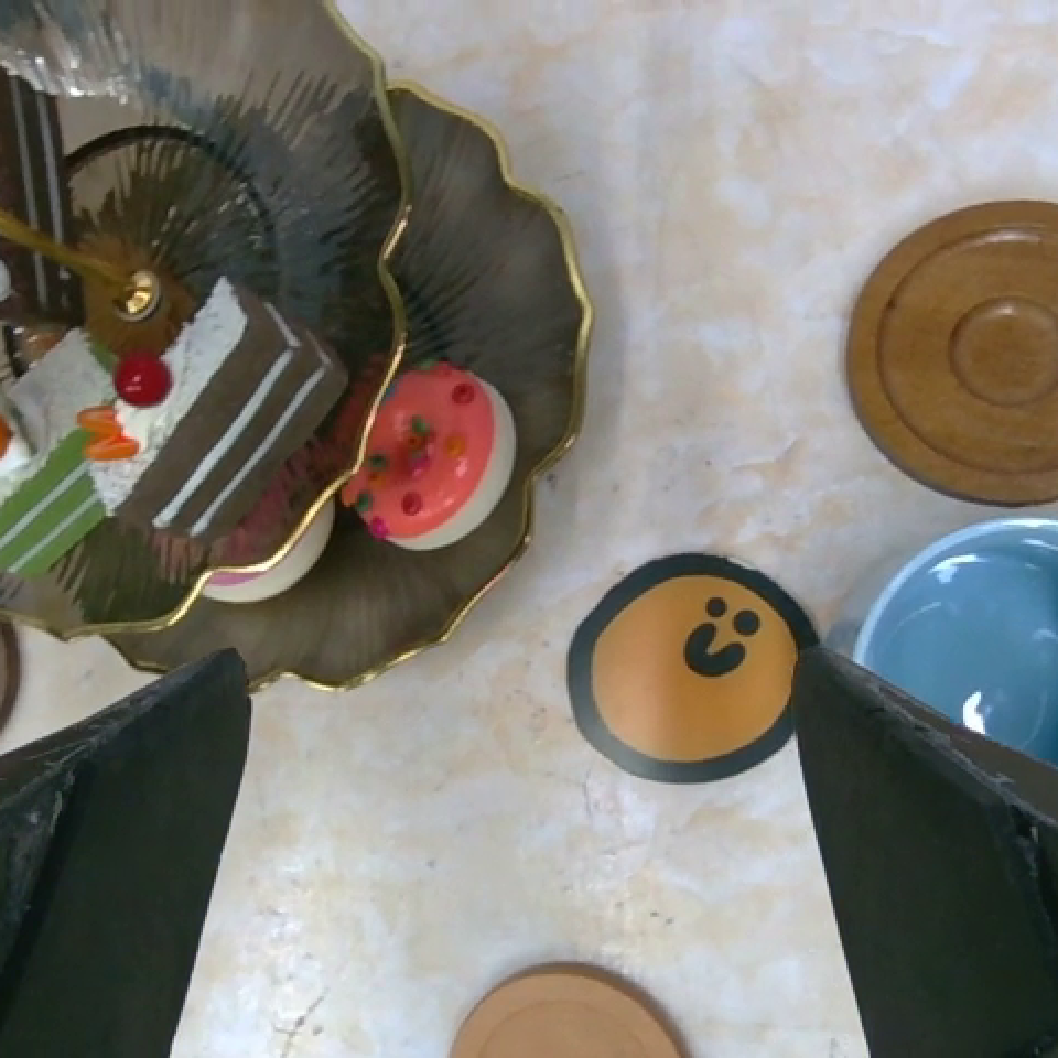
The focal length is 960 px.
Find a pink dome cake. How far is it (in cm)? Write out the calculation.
Position in the image: (424, 494)
Opposite edges: (399, 546), (476, 375)
Size in the image = √((476 − 399)² + (546 − 375)²) = 188 px
Real size ≈ 6.7 cm
Depth = focal length × real size ÷ size in the image = 960 × 6.7 ÷ 188 = 34.2 cm
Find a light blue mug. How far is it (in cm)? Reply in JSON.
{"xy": [1034, 627], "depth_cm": 31.4}
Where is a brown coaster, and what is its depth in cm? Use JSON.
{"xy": [1021, 329], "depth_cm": 33.4}
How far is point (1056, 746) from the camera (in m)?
0.310
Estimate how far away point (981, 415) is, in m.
0.332
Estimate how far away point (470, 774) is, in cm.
36.4
